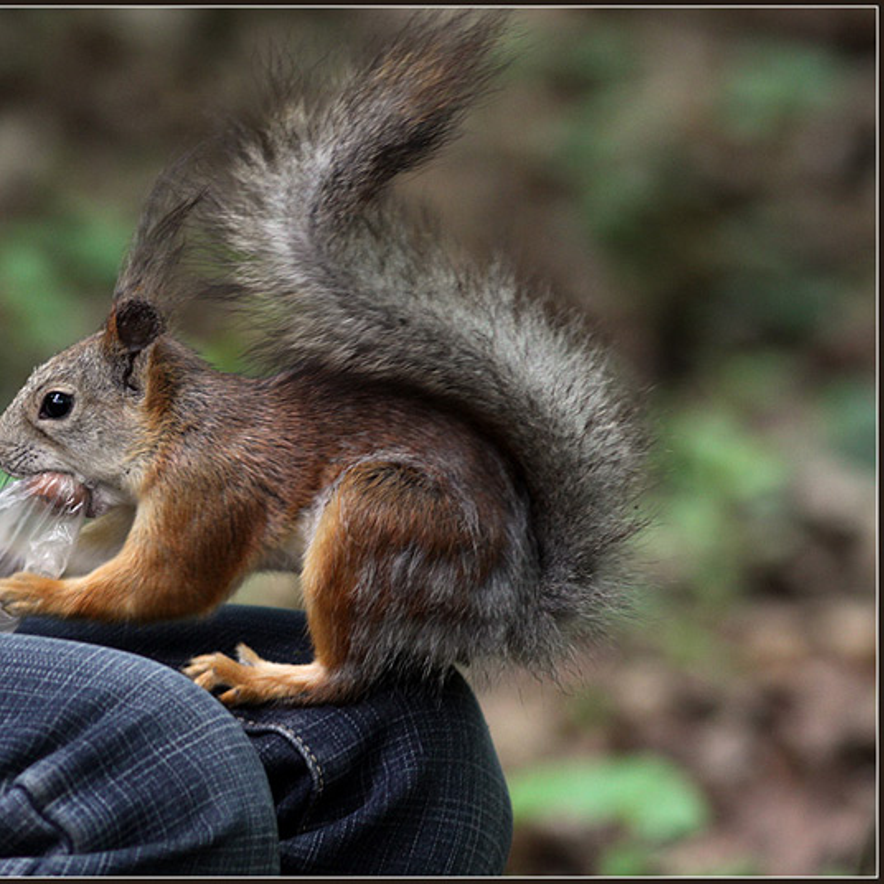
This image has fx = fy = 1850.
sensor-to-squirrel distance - 635 millimeters.
